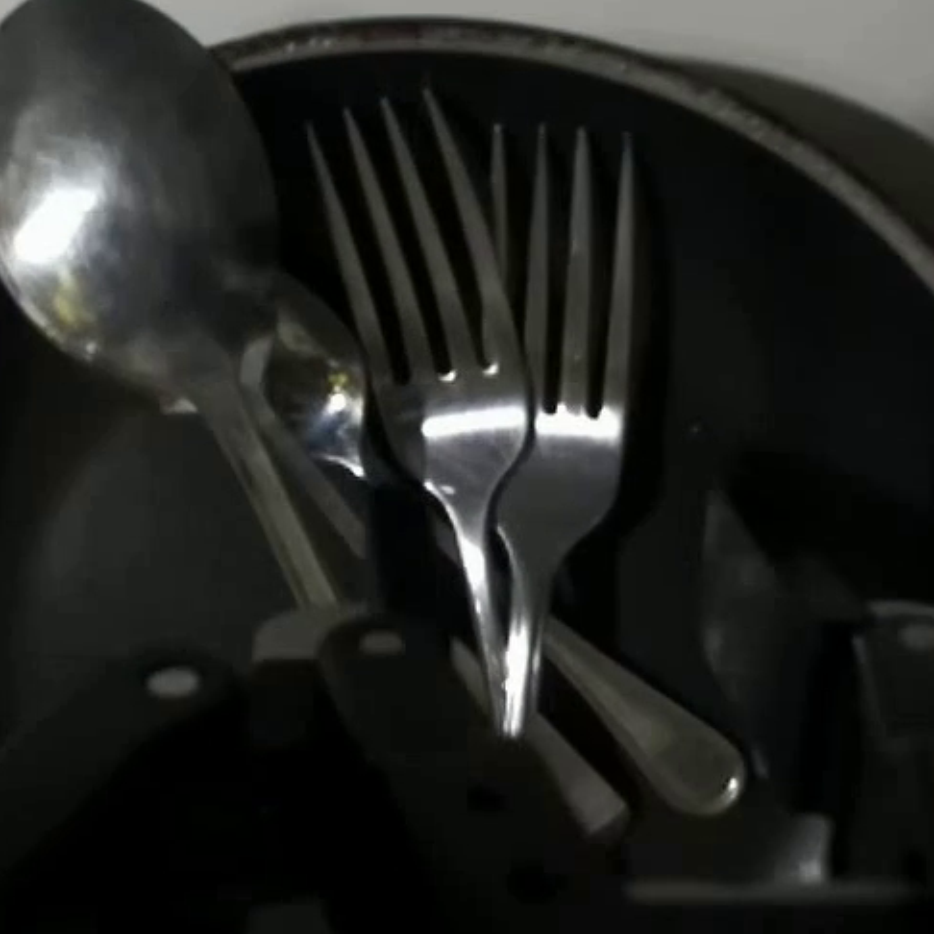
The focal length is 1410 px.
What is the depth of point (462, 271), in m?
0.220
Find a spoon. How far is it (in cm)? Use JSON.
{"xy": [112, 145], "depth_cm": 19.4}
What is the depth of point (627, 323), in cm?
21.5
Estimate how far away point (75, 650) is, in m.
0.244
